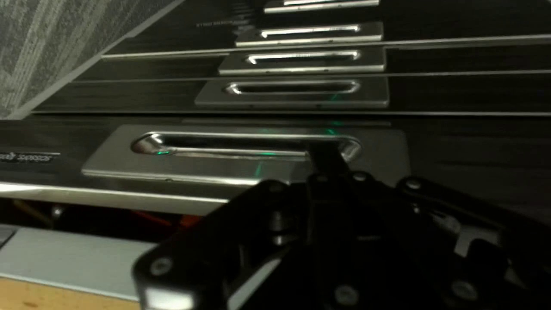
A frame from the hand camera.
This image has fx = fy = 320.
does the camera sit more than 0.1 meters from pixel 159,265
1: Yes
2: No
2
What is the distance between the camera and pixel 334,290?
1: 0.069 meters
2: 0.100 meters
3: 0.047 meters
4: 0.032 meters
1
How far is pixel 159,265 from pixel 334,290?
1: 0.046 meters
2: 0.029 meters
1
